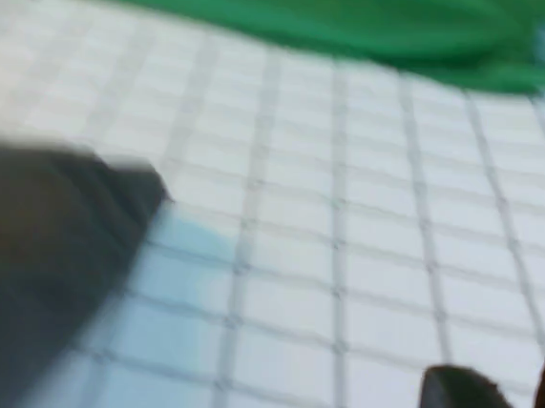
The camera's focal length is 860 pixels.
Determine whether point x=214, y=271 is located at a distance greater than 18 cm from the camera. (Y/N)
Y
